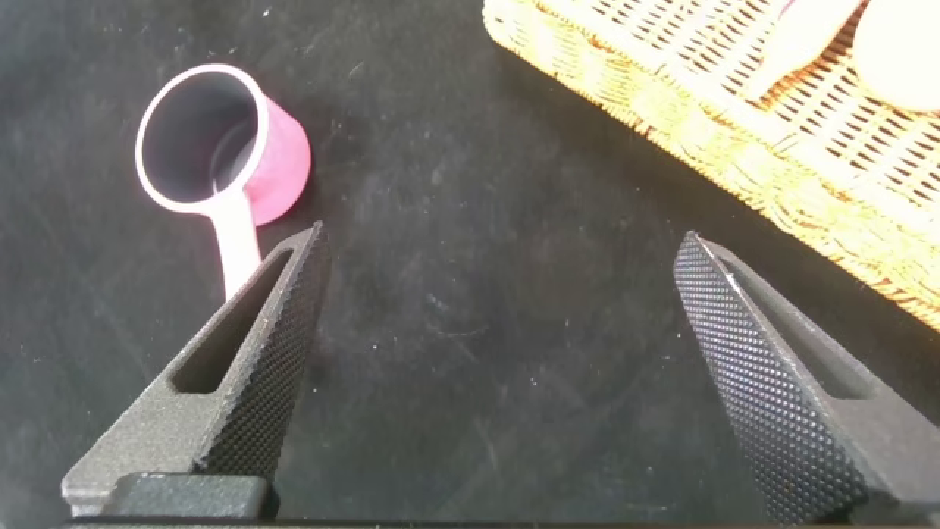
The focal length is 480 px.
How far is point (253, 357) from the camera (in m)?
0.09
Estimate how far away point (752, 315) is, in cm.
9.1
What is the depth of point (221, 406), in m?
0.08
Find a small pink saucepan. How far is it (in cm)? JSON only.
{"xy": [223, 146], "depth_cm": 33.2}
